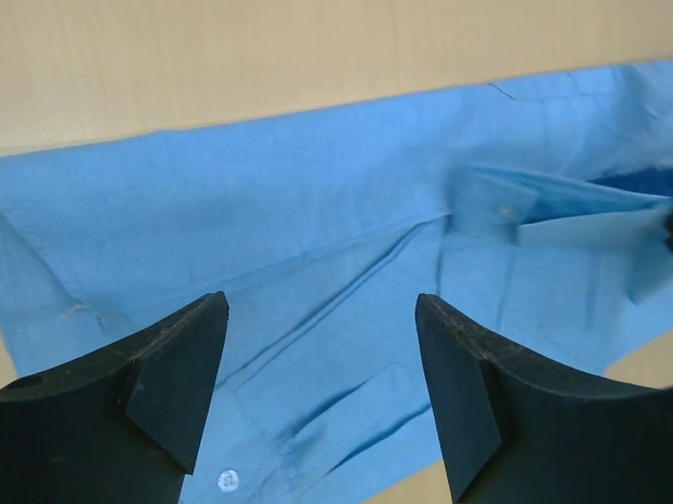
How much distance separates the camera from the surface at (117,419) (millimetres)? approximately 81 millimeters
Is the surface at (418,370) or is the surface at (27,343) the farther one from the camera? the surface at (418,370)
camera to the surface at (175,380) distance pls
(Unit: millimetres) approximately 109 millimeters
